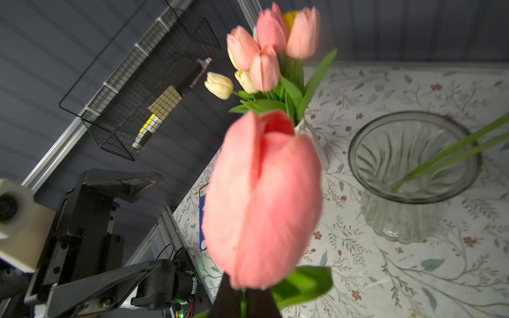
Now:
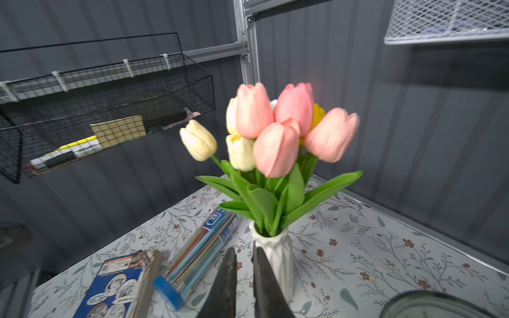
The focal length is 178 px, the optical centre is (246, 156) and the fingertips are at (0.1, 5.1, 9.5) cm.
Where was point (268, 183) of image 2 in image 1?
[273, 95]
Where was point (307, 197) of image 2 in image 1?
[307, 91]
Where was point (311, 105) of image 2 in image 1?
[279, 22]
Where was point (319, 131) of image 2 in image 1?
[293, 38]
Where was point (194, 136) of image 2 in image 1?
[215, 84]
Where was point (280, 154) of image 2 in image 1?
[263, 76]
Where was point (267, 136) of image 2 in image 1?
[253, 67]
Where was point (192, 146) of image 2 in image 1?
[216, 91]
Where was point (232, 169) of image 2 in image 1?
[247, 95]
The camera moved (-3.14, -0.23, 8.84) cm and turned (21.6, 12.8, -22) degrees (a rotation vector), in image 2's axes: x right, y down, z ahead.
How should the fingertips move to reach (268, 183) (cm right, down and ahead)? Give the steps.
In image 1: (273, 95)
Lens distortion: small
Corrected for the turn = (273, 95) rotated by (-21.6, -12.8, 22) degrees = (240, 170)
Disparity in x = 240 − 268 = -28 px
Pixels from centre = 240 − 246 = -6 px
Depth = (focal length × move right − pixels from centre × move ahead) / disparity = (178 × (-3.14) − (-6) × 8.84) / (-28) = (-558.92 − (-53.04)) / (-28) = -505.88 / (-28) = 18.1 cm
Right of the camera ≈ 2.2 cm
Down from the camera ≈ 2.6 cm
Offset = (right, down, depth) − fingertips = (2.2, 2.6, 18.1) − (0.1, 5.1, 9.5) = (2.1, -2.5, 8.6) cm
Between the fingers? no
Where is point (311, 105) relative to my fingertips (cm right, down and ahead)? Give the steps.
In image 1: (279, 22)
Lens distortion: small, but non-square pixels can throw off triangulation
Depth by eye ≈ 14.5 cm
Right of the camera ≈ 5.3 cm
Down from the camera ≈ -3.8 cm
Offset = (right, down, depth) − fingertips = (5.3, -3.8, 14.5) − (0.1, 5.1, 9.5) = (5.2, -8.9, 5.0) cm
Between the fingers? no
